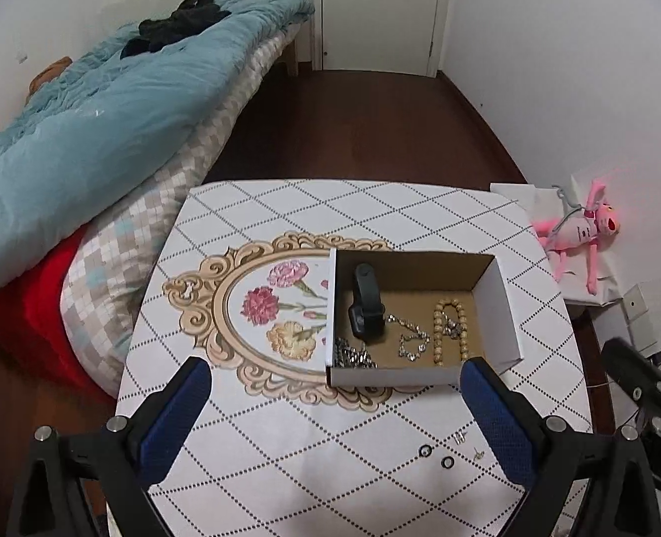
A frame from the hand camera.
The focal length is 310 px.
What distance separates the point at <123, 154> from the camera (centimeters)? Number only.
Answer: 36.4
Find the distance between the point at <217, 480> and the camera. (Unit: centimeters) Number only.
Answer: 22.7
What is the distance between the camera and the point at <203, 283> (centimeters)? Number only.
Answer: 35.6
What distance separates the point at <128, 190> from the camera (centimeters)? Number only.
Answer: 40.7
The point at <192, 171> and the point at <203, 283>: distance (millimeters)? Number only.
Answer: 271
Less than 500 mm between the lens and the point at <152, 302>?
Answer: Yes.
